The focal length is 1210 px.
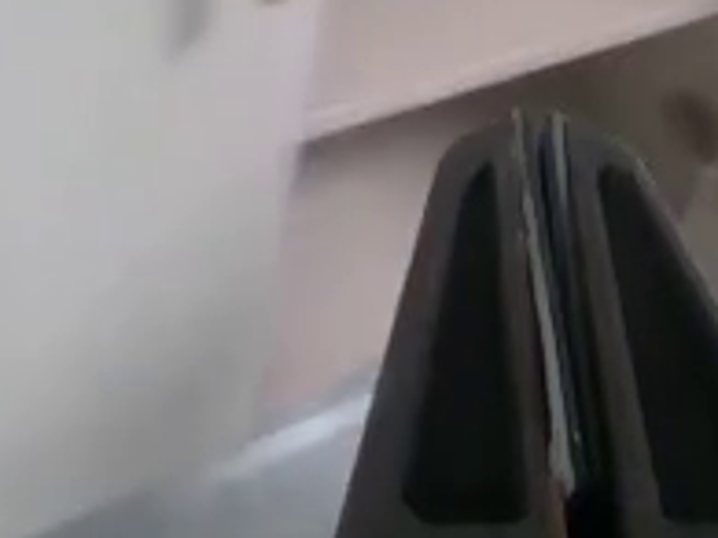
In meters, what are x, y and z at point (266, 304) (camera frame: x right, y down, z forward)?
(-0.049, 0.018, 0.658)

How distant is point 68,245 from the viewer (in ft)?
1.710

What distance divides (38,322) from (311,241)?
1.064 feet

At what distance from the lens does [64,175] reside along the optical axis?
484mm

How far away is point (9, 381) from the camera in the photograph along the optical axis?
0.585m

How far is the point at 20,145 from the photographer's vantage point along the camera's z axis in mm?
457

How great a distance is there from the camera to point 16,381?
589mm

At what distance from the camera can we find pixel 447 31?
62.9cm

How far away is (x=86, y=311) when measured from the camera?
57.2 cm

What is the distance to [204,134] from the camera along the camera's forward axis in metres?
0.511

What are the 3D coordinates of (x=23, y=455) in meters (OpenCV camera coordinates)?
(-0.176, 0.097, 0.652)

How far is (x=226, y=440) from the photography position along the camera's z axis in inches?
30.69

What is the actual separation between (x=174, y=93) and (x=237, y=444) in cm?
35.6

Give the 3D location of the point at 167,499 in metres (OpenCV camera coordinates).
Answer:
(-0.136, 0.165, 0.884)
